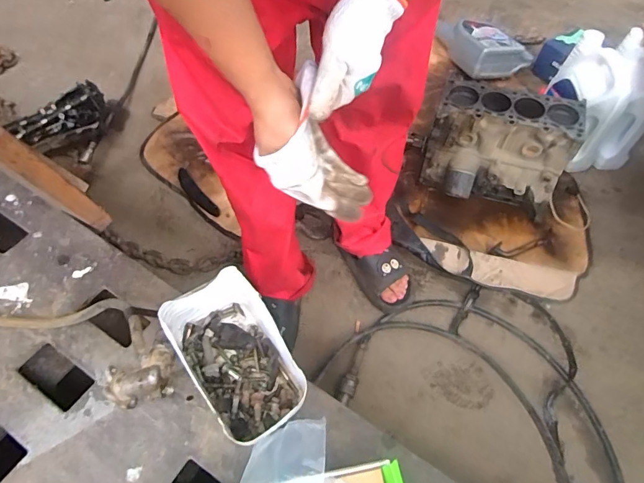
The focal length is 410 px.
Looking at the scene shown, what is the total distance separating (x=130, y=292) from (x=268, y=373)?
0.263m

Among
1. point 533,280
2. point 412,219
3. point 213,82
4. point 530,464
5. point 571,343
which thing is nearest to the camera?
point 213,82

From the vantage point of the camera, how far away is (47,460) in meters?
0.531

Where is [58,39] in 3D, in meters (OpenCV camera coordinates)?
(-0.988, -0.756, 1.531)

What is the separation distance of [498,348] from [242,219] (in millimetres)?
609

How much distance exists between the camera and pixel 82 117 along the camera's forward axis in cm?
117.3

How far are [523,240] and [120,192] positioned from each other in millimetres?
1077

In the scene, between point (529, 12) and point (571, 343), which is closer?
point (571, 343)

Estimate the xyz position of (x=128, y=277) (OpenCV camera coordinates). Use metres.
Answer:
(-0.317, 0.060, 0.672)

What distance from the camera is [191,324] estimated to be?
2.022ft

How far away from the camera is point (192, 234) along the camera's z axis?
3.424ft

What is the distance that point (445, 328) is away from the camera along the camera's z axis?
0.894 metres

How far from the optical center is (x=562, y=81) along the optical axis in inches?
42.73

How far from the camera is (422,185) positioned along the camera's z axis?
1.137m

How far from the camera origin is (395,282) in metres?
0.920

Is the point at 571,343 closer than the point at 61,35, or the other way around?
the point at 571,343

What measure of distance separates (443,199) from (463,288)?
28.8cm

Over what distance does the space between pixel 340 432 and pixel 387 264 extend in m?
0.410

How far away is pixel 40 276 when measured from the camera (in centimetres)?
66.6

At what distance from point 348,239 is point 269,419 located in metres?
0.451

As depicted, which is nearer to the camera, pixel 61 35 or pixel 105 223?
pixel 105 223

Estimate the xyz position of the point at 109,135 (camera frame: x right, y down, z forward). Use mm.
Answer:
(-650, -323, 1251)

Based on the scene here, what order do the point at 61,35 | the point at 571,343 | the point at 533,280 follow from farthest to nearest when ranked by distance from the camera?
the point at 61,35, the point at 533,280, the point at 571,343
